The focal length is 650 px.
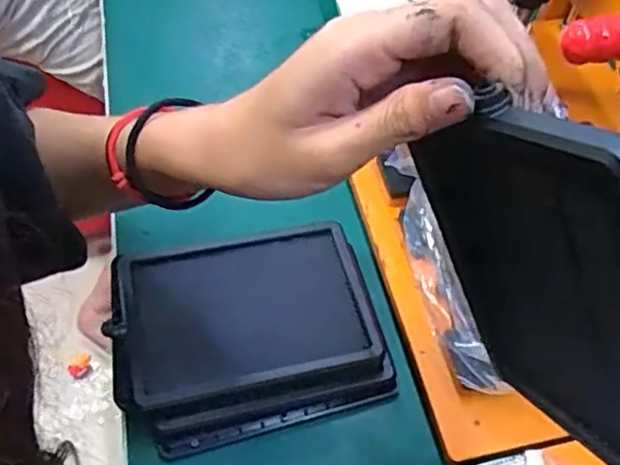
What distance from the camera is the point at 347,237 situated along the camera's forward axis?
0.488m

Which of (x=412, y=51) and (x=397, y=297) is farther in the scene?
(x=397, y=297)

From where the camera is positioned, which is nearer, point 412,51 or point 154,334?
point 412,51

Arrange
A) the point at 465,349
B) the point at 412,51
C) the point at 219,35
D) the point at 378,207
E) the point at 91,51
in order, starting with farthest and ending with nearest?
the point at 91,51, the point at 219,35, the point at 378,207, the point at 465,349, the point at 412,51

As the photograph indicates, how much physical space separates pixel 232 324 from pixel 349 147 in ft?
0.778

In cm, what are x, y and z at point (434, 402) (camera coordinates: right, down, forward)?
(8.3, 11.3, 43.0)

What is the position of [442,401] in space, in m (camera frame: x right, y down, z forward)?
(0.088, 0.112, 0.430)

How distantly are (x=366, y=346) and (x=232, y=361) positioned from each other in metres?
0.088

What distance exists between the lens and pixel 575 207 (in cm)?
17.9

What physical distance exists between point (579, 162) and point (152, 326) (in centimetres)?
32.2

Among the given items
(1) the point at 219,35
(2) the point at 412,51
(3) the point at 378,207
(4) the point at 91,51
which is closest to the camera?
(2) the point at 412,51

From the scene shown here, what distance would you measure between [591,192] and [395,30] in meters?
0.080

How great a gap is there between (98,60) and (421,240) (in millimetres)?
692

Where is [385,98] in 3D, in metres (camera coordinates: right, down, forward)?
(0.026, -0.046, 0.221)

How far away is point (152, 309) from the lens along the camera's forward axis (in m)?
0.433

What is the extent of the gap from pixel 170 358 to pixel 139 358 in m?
0.019

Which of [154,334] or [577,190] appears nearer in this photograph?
[577,190]

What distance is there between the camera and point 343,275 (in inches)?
18.29

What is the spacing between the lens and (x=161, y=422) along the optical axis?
0.406 meters

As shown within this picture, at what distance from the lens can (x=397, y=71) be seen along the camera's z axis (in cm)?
22.1

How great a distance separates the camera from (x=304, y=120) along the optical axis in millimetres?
232

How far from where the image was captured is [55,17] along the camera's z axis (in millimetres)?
931

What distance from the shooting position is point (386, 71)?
215mm
